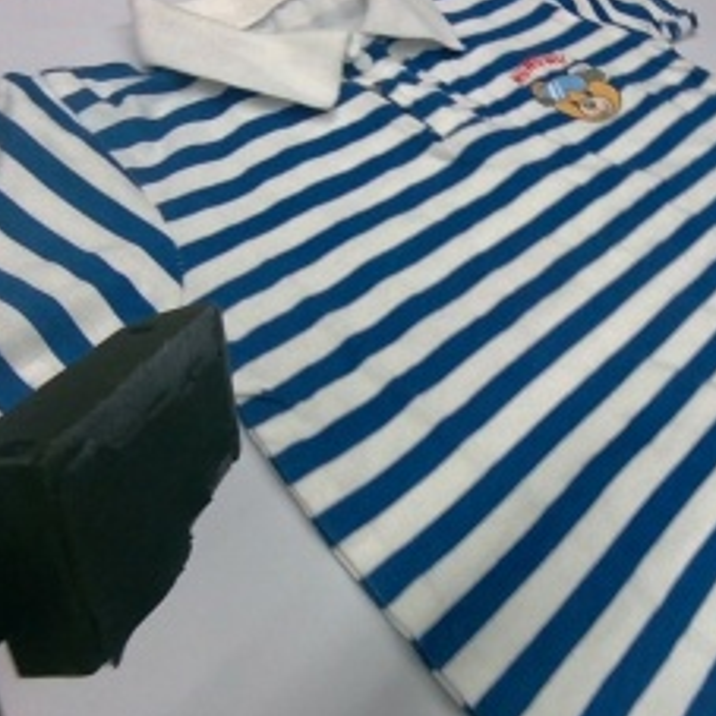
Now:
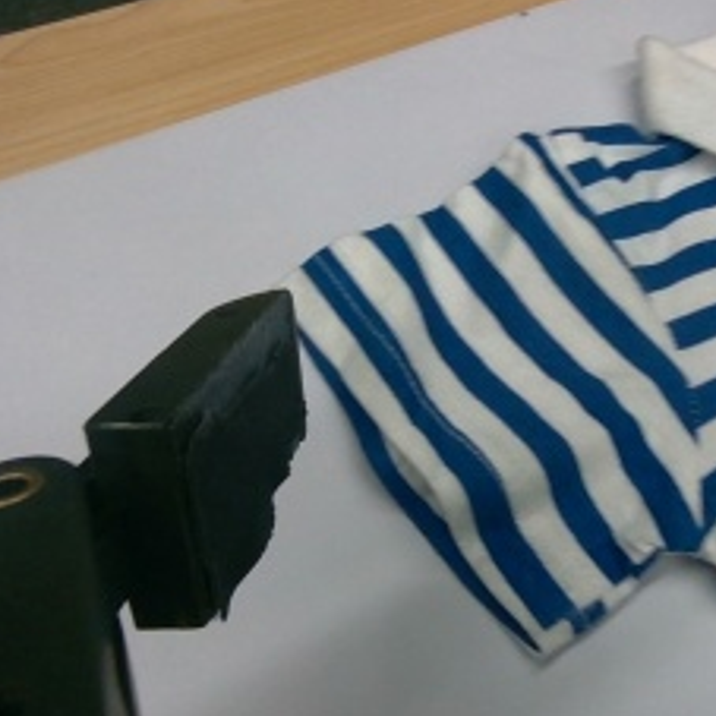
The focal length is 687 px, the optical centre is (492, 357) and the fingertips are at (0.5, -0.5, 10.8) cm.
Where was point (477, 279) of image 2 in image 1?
out of view
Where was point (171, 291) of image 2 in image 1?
out of view
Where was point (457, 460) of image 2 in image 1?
out of view
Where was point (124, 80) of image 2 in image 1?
out of view
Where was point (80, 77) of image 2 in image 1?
out of view
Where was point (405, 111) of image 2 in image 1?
out of view
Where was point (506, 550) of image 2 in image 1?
[2, 391]
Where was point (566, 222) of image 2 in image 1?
[58, 141]
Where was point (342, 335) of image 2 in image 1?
out of view
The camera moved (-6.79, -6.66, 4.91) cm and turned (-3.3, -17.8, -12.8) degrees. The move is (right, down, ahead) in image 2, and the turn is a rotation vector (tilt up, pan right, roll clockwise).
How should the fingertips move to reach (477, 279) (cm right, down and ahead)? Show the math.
Same point in image 1: out of view, so can't triangulate
Depth ≈ 18.9 cm
Right of the camera = (x − centre x) × depth / focal length = (477 − 492) × 18.9 / 687 = -0.4 cm
Down from the camera = (y − centre y) × depth / focal length = (279 − 357) × 18.9 / 687 = -2.1 cm
Offset = (right, down, depth) − fingertips = (-0.4, -2.1, 18.9) − (0.5, -0.5, 10.8) = (-0.9, -1.6, 8.1) cm
Between the fingers? no
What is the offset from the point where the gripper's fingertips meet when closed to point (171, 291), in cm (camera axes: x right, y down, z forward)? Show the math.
Same point in image 1: out of view, so can't triangulate
Depth ≈ 18.1 cm
Right of the camera = (x − centre x) × depth / focal length = (171 − 492) × 18.1 / 687 = -8.5 cm
Down from the camera = (y − centre y) × depth / focal length = (291 − 357) × 18.1 / 687 = -1.7 cm
Offset = (right, down, depth) − fingertips = (-8.5, -1.7, 18.1) − (0.5, -0.5, 10.8) = (-9.0, -1.2, 7.3) cm
Between the fingers? no
